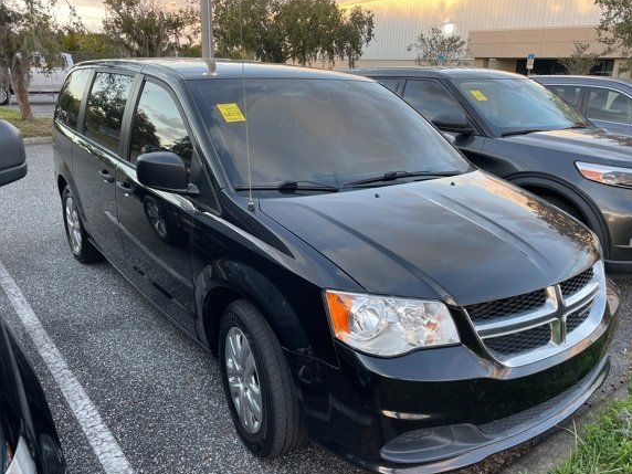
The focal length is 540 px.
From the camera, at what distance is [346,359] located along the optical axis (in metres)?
1.95

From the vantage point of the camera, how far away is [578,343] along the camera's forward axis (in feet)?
7.56

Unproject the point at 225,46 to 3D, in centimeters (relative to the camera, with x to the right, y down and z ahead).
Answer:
(-559, -1179, 3372)

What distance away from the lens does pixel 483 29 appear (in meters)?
43.1

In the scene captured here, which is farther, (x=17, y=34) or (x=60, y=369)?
(x=17, y=34)

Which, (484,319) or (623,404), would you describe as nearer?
(484,319)

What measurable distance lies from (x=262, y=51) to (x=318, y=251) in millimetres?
35021

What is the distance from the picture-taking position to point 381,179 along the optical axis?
2.95 m

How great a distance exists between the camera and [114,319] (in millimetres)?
3951

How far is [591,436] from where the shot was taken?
2433 mm

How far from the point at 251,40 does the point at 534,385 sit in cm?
3354

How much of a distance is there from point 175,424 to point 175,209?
1.14 m

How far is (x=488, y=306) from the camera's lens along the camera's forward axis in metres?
2.07

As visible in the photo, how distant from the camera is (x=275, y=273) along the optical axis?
222cm

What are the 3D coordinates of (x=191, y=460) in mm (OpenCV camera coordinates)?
(-586, 1052, 2544)

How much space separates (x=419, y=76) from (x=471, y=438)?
4.46 m

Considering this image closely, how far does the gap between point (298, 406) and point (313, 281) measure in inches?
21.4

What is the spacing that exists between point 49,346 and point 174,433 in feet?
4.47

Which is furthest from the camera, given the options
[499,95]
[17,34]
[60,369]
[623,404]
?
[17,34]

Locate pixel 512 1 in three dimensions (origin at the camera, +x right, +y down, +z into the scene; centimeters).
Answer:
(1501, -1802, 4161)

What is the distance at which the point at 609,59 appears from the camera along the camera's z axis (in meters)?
32.3

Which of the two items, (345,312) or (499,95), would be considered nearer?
(345,312)

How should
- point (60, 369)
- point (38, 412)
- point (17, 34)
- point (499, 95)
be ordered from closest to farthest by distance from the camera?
point (38, 412) < point (60, 369) < point (499, 95) < point (17, 34)
